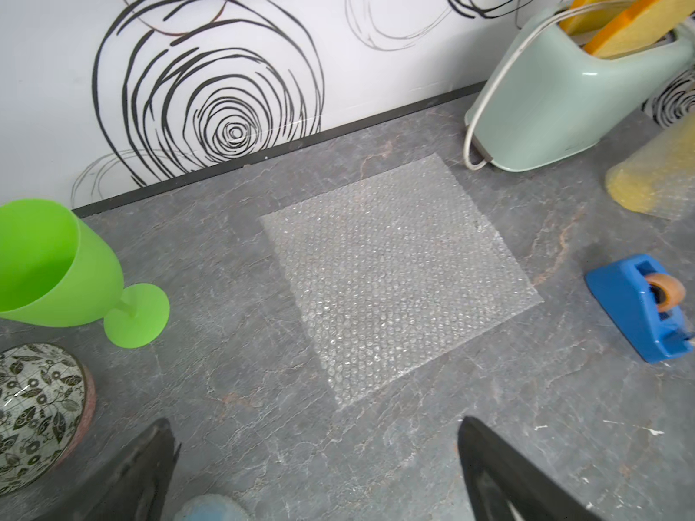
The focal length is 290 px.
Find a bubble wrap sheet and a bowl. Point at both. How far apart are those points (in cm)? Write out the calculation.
Bubble wrap sheet: pixel (406, 275), depth ≈ 38.6 cm
Bowl: pixel (21, 411), depth ≈ 29.3 cm
Difference in the image plane ≈ 43.5 cm
Depth difference = 38.6 - 29.3 = 9.3 cm
Distance = √(difference in the image plane² + depth difference²) = √(43.5² + 9.3²) = 44.5 cm
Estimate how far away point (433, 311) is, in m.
0.368
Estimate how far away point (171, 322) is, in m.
0.347
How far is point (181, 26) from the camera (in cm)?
31.4
